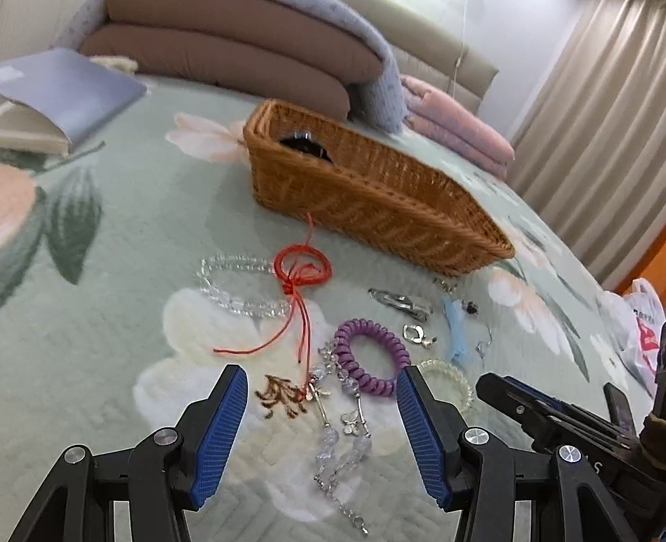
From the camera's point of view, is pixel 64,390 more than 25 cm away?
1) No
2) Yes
1
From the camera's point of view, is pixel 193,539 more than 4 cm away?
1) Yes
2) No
1
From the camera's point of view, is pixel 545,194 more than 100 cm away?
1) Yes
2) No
1
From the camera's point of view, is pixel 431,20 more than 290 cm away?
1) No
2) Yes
1
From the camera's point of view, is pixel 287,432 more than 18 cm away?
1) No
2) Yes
1
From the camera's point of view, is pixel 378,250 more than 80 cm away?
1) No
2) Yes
1
